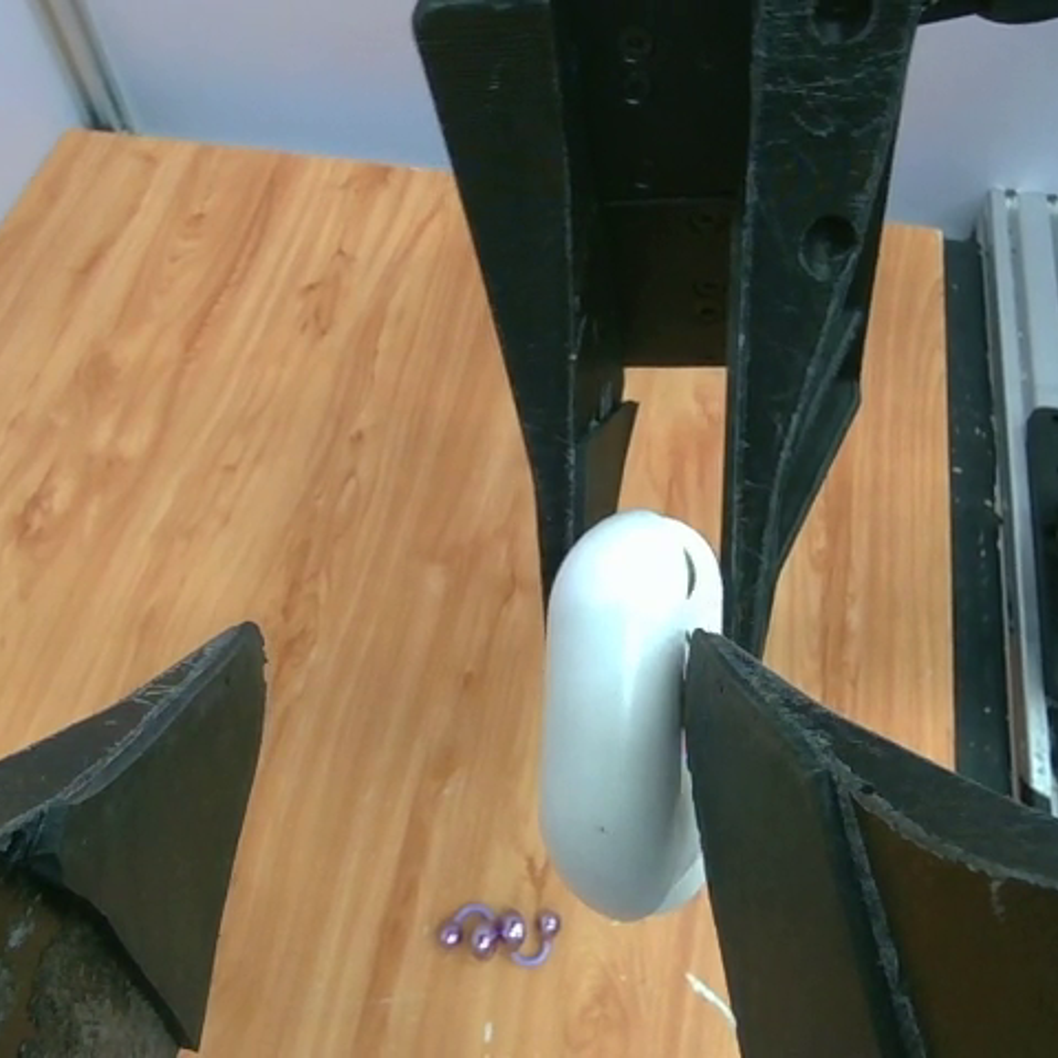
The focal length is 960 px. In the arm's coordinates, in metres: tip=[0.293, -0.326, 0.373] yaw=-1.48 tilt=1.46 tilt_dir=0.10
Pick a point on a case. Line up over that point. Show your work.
Case: at (624, 717)
Going straight down, the gripper lands at: (535, 978)
Error right in the image ~ 0.023 m
Error up in the image ~ -0.009 m (measured in the arm's xy plane; from this camera angle, the point appears above the landing spot)
Image right, in the arm's axes = (cos(yaw), sin(yaw)) = (cos(-1.48), sin(-1.48)) = (0.091, -0.996)
Image up, in the arm's axes = (-sin(yaw), cos(yaw)) = (0.996, 0.091)
Move = error right * image right + error up * image up = 0.023 * (0.091, -0.996) + (-0.009) * (0.996, 0.091) = (-0.007, -0.024) m
New position = tip + move = (0.293, -0.326) + (-0.007, -0.024) = (0.286, -0.350) m
Length of the move = sqrt((-0.007)**2 + (-0.024)**2) = 0.025 m
Lined up to begin with (within 0.02 m)? 0.025 >= 0.02, so no
